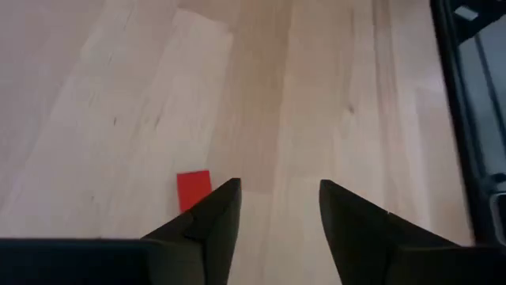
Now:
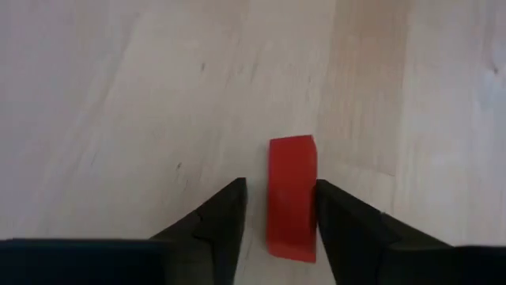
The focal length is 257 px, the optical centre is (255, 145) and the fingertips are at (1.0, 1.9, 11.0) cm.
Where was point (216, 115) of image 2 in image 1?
[125, 159]
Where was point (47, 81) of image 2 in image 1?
out of view
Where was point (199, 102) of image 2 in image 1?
[111, 149]
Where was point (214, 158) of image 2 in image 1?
[123, 193]
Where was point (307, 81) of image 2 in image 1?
[200, 128]
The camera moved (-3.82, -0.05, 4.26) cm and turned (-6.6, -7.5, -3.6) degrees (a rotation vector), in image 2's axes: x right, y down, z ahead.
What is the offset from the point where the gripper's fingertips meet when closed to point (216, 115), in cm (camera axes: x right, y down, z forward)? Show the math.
Match in image 1: (125, 159)
Lens distortion: small
Without the rotation = (125, 159) rotated by (6.6, 7.5, 3.6) degrees = (165, 123)
Shift in x = 165 - 216 = -51 px
Pixels from centre = 165 - 255 = -90 px
Depth = (focal length · move right - pixels from centre · move ahead) / shift = (257 · (-3.82) - (-90) · 4.26) / (-51) = (-981.74 - (-383.4)) / (-51) = -598.34 / (-51) = 11.7 cm
Right of the camera = (x - centre x) · depth / focal length = (216 - 255) · 11.7 / 257 = -1.8 cm
Down from the camera = (y - centre y) · depth / focal length = (115 - 145) · 11.7 / 257 = -1.4 cm
From the fingertips = (right, down, depth) - fingertips = (-1.8, -1.4, 11.7) - (1.0, 1.9, 11.0) = (-2.8, -3.3, 0.7) cm
Between the fingers? no
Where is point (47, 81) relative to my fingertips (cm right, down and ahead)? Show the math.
Match in image 1: out of view, so can't triangulate
Depth ≈ 10.2 cm
Right of the camera ≈ -8.4 cm
Down from the camera ≈ -2.5 cm
From the fingertips = (right, down, depth) - fingertips = (-8.4, -2.5, 10.2) - (1.0, 1.9, 11.0) = (-9.4, -4.4, -0.8) cm
Between the fingers? no
